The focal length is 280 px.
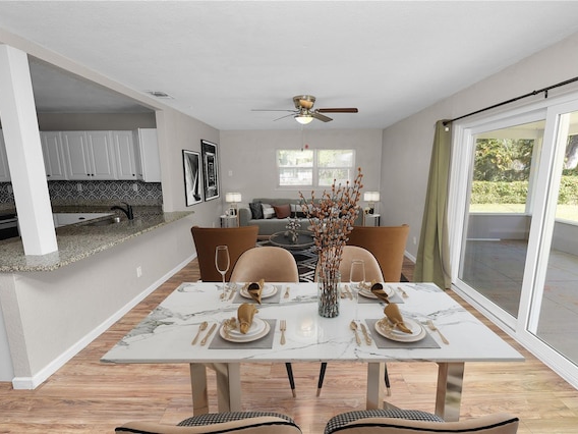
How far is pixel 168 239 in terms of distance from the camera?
394 centimetres

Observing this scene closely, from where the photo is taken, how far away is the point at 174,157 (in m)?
4.06

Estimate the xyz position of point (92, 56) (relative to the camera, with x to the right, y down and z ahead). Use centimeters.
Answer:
(-151, -124, 227)

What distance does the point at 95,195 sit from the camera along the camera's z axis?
15.8ft

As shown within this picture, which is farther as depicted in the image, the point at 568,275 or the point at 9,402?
the point at 568,275

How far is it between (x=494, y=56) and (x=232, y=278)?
8.40 feet

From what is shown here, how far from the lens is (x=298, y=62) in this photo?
2.30m

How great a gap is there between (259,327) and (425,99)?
11.4ft

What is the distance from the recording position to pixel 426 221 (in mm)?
3432

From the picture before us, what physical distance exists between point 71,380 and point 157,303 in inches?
46.5

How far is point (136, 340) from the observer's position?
46.9 inches

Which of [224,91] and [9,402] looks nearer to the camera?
[9,402]

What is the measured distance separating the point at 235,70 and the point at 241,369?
8.03 feet

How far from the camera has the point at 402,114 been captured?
14.7 ft

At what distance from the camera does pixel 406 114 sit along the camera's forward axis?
4.48 m

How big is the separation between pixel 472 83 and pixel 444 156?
2.56 feet

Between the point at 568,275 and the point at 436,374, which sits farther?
the point at 568,275

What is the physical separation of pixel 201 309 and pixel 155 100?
308cm

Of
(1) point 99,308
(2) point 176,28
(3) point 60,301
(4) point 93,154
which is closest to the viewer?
(2) point 176,28

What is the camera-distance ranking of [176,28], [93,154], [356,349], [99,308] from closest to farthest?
[356,349], [176,28], [99,308], [93,154]

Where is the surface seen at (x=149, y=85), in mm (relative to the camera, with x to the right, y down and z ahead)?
(-1418, -1344, 2971)

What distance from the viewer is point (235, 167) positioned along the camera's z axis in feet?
21.6

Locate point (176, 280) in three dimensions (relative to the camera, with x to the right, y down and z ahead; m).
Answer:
(-1.49, 0.85, 3.87)
